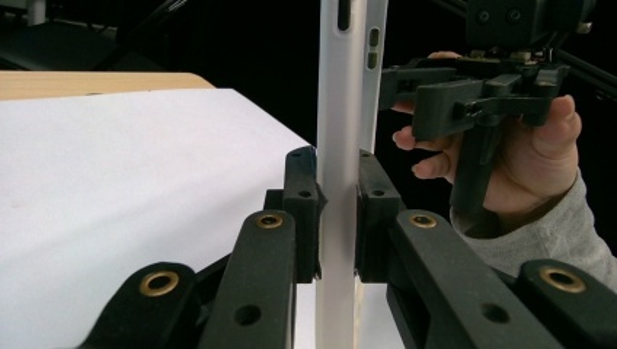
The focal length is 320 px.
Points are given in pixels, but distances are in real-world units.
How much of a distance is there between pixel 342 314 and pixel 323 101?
0.207ft

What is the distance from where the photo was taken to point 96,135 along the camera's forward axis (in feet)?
1.14

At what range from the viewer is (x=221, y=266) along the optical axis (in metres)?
0.07

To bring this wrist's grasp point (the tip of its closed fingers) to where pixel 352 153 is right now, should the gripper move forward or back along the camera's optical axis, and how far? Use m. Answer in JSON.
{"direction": "back", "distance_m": 0.027}

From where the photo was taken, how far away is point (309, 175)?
9.5cm

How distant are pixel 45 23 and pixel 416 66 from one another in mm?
1160

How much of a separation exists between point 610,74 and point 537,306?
1.05m

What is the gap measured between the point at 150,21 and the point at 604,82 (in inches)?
43.21

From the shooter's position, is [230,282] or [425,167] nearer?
[230,282]

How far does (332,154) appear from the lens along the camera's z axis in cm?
8.5

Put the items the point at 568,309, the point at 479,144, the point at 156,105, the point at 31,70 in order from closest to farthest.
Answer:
the point at 568,309 → the point at 479,144 → the point at 156,105 → the point at 31,70

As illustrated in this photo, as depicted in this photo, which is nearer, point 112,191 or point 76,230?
point 76,230

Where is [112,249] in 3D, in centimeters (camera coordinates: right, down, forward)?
(-15.8, 6.1, 25.4)

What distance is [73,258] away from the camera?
23.4 centimetres

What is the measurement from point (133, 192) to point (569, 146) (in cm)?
35.6

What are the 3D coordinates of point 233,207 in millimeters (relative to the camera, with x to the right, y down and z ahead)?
(-85, 37, 360)

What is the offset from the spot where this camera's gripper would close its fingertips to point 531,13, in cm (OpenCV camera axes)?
(11.7, -9.3, 6.5)

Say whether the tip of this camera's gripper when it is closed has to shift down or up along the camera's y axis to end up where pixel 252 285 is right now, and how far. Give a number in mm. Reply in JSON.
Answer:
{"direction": "down", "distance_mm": 18}

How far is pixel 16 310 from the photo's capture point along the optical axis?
0.639 feet

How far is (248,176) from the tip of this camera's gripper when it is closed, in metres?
0.32

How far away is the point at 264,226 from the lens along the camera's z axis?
7.4cm

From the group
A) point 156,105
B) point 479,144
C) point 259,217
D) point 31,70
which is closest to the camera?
point 259,217

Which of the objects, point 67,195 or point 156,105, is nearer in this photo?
point 67,195

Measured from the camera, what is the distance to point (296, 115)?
48.36 inches

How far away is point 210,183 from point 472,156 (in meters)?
0.28

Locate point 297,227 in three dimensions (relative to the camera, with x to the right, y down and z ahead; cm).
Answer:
(-0.3, 1.4, 8.3)

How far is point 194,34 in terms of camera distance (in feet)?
4.34
